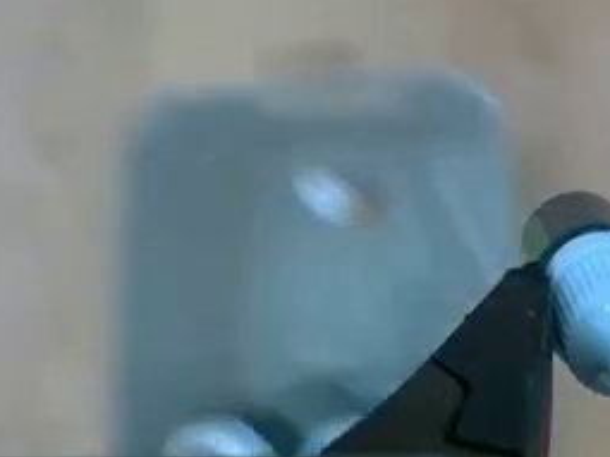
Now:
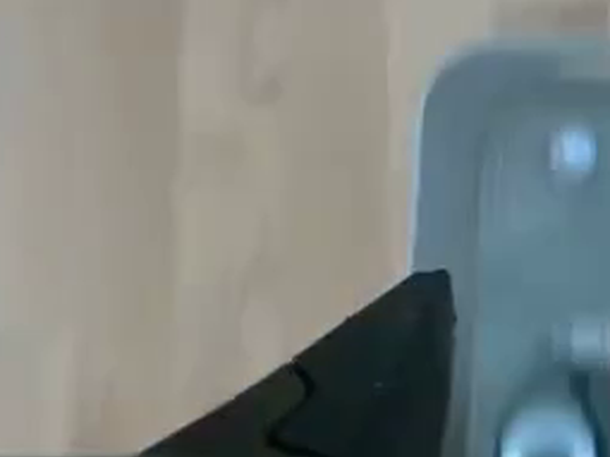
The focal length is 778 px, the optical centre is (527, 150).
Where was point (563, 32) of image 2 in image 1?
[316, 77]
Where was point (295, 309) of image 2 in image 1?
[88, 358]
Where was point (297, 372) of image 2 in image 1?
on the gripper
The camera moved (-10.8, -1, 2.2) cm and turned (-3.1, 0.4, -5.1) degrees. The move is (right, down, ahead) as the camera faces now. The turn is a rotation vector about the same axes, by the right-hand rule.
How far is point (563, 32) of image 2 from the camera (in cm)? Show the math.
In image 1: (316, 77)
Lens distortion: small
Corrected for the turn = (316, 77) rotated by (3.1, -0.4, 5.1) degrees = (318, 15)
Parallax in x = 318 − 563 = -245 px
Pixels from centre = 318 − 527 = -209 px
Depth = (focal length × move right − pixels from centre × move ahead) / parallax = (778 × (-10.8) − (-209) × 2.2) / (-245) = (-8402.4 − (-459.8)) / (-245) = -7942.6 / (-245) = 32.4 cm
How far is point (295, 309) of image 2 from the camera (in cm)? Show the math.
In image 1: (88, 358)
Lens distortion: small
Corrected for the turn = (88, 358) rotated by (3.1, -0.4, 5.1) degrees = (71, 275)
Parallax in x = 71 − 295 = -224 px
Pixels from centre = 71 − 527 = -456 px
Depth = (focal length × move right − pixels from centre × move ahead) / parallax = (778 × (-10.8) − (-456) × 2.2) / (-224) = (-8402.4 − (-1003.2)) / (-224) = -7399.2 / (-224) = 33.0 cm
